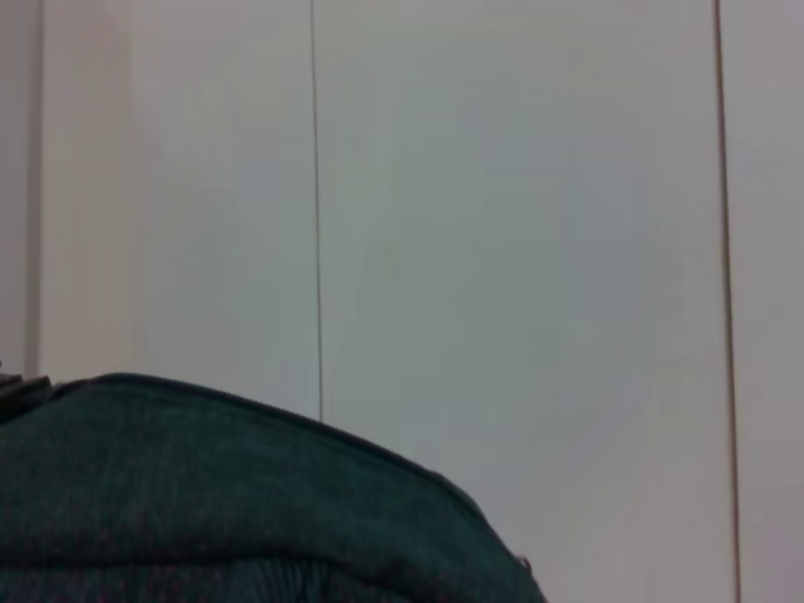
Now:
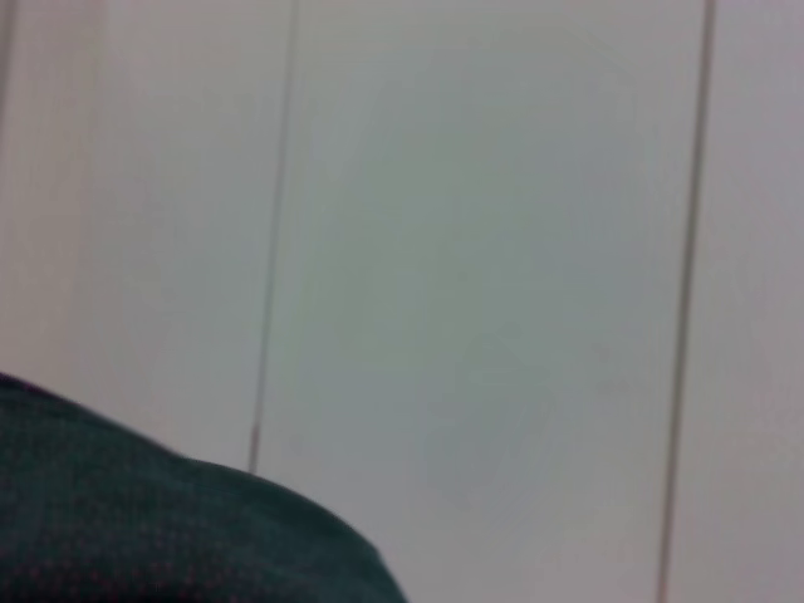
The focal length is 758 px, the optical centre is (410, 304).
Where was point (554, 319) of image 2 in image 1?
[607, 305]
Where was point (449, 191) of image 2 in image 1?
[492, 192]
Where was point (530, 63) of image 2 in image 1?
[560, 62]
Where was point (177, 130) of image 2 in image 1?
[226, 161]
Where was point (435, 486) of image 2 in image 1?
[506, 476]
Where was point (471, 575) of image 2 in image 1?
[550, 558]
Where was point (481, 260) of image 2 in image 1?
[531, 255]
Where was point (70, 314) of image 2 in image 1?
[141, 345]
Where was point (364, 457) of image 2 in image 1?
[435, 454]
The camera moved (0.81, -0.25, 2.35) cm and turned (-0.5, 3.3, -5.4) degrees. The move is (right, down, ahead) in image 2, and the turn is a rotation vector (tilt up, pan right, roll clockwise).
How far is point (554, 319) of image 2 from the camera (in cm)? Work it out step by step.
Match in image 1: (607, 305)
Lens distortion: small
Corrected for the turn = (607, 305) rotated by (0.5, -3.3, 5.4) degrees = (560, 315)
Parallax in x = 560 - 554 = 6 px, too small to triangulate
Estimated depth ≈ 43.6 cm
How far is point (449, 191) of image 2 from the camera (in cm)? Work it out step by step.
Match in image 1: (492, 192)
Lens distortion: small
Corrected for the turn = (492, 192) rotated by (0.5, -3.3, 5.4) degrees = (459, 192)
Parallax in x = 459 - 449 = 10 px
Pixels from centre = 459 - 410 = 49 px
Depth = (focal length * move right - pixels from centre * move ahead) / parallax = (758 * 0.81 - 49 * 2.35) / 10 = (613.98 - 115.15) / 10 = 498.83 / 10 = 49.9 cm
